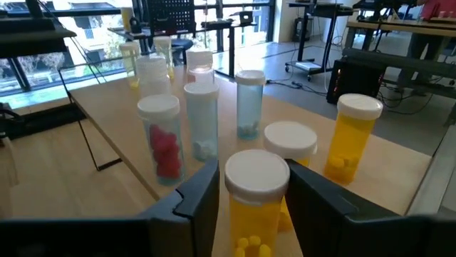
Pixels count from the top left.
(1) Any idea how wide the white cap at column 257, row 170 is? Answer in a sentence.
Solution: My estimate is 1.0 inches.
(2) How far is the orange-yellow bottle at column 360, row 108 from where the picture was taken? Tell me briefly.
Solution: 5.6 inches from the camera.
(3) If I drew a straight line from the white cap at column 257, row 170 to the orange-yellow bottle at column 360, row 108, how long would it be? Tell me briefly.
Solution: 3.6 inches or so.
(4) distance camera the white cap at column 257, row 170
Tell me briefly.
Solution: Around 3.6 inches.
